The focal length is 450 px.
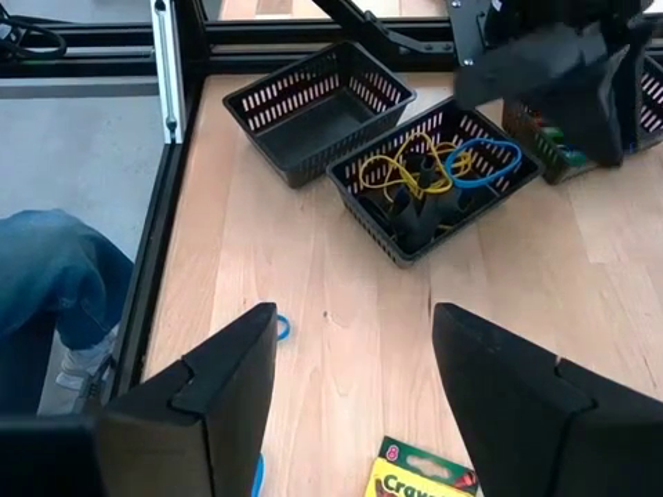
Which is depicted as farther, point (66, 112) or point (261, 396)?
point (66, 112)

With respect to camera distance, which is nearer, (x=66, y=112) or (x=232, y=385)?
(x=232, y=385)

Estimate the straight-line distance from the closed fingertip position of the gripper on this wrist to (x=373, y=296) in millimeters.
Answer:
279

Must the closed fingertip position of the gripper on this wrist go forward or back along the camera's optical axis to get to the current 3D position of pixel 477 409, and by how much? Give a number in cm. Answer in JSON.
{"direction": "back", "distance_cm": 2.4}

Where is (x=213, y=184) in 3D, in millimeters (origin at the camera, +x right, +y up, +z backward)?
(-119, 64, -447)

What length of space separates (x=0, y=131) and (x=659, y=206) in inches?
77.34

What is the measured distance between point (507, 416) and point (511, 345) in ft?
0.041

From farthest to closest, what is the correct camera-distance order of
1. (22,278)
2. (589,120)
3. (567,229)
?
1. (22,278)
2. (567,229)
3. (589,120)

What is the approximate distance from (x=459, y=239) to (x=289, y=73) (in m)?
0.236

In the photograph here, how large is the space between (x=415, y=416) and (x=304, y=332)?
0.107 metres

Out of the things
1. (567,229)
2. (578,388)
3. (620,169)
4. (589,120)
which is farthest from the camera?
(620,169)

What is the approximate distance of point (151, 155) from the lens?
152.1cm

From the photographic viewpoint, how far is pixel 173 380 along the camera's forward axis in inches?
2.60

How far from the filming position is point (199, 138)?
0.479 meters

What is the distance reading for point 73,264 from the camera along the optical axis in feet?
2.325

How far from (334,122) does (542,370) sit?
439mm

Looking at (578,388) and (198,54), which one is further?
(198,54)

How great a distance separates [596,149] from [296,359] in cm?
25.8

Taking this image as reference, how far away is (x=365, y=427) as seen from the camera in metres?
0.335

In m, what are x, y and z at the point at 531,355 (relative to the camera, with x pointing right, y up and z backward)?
(0.034, -0.018, -0.078)

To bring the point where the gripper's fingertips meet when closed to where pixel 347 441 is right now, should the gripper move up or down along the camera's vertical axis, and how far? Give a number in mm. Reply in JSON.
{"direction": "down", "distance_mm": 124}

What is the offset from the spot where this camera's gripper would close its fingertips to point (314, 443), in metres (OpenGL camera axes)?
(-0.020, -0.126, -0.220)

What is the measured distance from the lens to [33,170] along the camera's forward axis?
150.5cm

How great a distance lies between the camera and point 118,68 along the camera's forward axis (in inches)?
20.29

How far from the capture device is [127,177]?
1.480 m

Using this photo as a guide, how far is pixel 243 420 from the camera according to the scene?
76 millimetres

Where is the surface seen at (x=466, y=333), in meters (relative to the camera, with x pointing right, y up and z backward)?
(0.026, -0.017, -0.089)
